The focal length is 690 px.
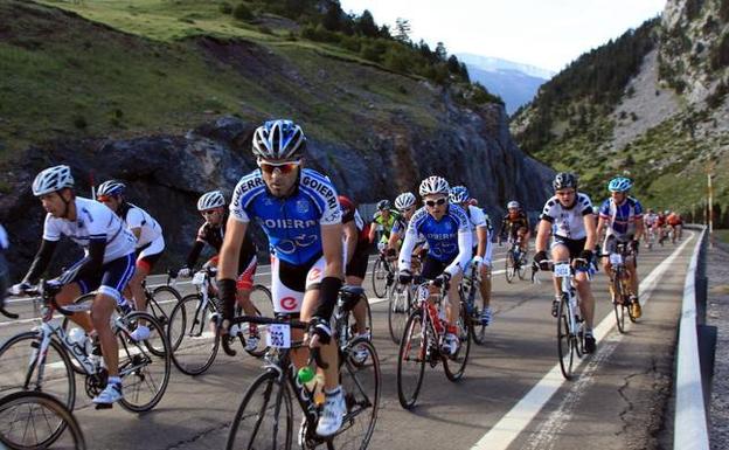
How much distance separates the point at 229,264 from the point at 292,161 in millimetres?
765

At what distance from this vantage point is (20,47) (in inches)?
1155

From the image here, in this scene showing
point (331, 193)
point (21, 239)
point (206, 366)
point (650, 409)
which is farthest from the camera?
point (21, 239)

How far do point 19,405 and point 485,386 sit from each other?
460 cm

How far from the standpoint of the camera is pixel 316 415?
4.36m

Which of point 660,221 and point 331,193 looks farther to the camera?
point 660,221

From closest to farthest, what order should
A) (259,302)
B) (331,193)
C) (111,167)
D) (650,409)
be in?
(331,193)
(650,409)
(259,302)
(111,167)

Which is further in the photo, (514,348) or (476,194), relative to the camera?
(476,194)

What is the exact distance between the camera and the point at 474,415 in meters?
6.16

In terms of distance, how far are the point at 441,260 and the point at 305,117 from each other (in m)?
31.5

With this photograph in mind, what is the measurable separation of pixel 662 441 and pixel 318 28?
5858 centimetres

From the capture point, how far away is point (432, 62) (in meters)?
72.3

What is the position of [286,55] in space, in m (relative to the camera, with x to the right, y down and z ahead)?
(-5.39, -11.75, 47.72)

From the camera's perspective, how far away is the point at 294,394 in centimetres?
415

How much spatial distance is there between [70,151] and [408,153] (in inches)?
875

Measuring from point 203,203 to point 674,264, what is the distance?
20.6 m

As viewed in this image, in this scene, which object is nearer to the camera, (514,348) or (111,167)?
(514,348)

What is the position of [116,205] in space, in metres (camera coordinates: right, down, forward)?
(-2.86, -0.23, 7.93)

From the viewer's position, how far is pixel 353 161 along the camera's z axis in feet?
117

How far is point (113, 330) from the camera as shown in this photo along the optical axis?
246 inches

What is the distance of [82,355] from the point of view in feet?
18.3

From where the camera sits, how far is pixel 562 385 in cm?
723

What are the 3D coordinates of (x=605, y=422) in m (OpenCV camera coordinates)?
(2.09, 1.71, 5.96)
